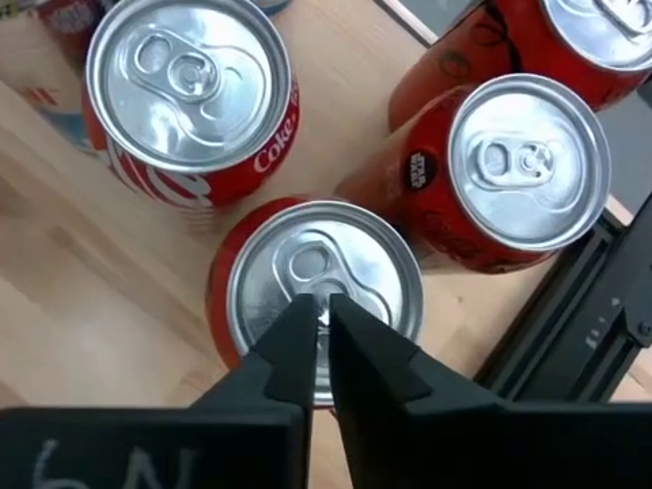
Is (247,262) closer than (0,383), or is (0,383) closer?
(247,262)

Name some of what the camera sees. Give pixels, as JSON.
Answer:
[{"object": "red can", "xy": [322, 294]}]

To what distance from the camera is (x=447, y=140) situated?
5.11 inches

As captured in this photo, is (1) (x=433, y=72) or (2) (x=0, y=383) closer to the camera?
(1) (x=433, y=72)

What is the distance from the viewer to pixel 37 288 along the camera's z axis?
0.246m

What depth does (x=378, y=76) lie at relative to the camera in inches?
11.95

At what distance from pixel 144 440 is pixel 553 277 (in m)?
0.332

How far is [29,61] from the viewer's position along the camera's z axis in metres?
0.132

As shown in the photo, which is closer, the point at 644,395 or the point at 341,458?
the point at 341,458

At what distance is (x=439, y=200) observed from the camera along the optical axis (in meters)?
0.133

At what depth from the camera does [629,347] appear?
0.314 m

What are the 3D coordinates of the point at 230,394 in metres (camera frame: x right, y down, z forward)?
(-0.013, 0.021, 0.060)

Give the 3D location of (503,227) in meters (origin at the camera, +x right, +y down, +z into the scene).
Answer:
(0.051, -0.005, 0.132)

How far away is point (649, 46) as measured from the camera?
0.148m

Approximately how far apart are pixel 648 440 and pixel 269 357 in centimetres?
4.8

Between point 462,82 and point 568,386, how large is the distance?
0.725 feet

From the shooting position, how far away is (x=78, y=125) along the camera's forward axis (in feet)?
0.616
